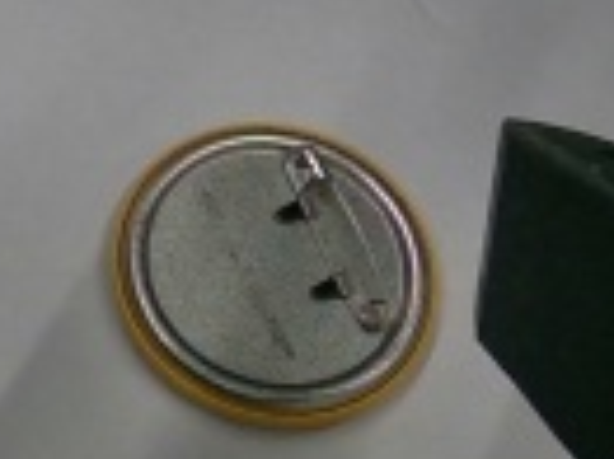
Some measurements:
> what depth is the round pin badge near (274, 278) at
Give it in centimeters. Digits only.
14.0
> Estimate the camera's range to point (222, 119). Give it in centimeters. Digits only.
15.4
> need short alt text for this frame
Back of a pin badge beside a dark block
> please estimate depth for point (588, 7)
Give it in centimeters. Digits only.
18.1
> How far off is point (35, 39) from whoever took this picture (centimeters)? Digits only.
15.3
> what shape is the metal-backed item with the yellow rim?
round, like a disc
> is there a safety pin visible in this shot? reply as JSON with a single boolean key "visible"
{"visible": true}
